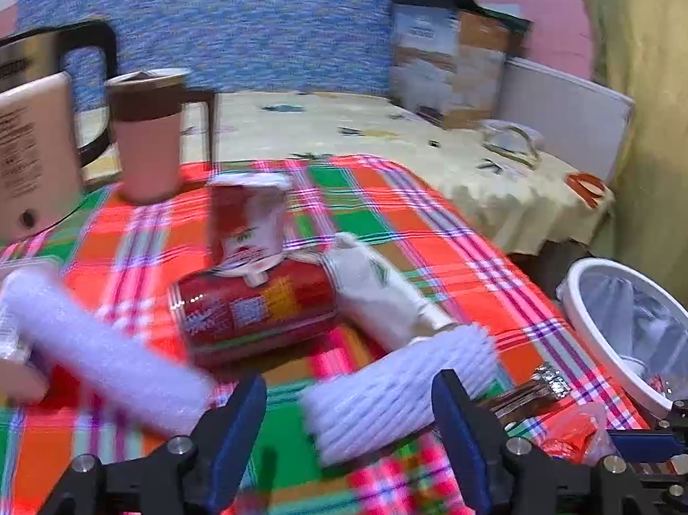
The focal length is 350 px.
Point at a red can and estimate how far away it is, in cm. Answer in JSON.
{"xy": [237, 314], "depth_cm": 15.9}
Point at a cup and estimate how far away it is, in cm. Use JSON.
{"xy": [146, 99], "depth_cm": 25.4}
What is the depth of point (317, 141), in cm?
81.2
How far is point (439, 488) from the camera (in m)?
0.142
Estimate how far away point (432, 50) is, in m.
1.089
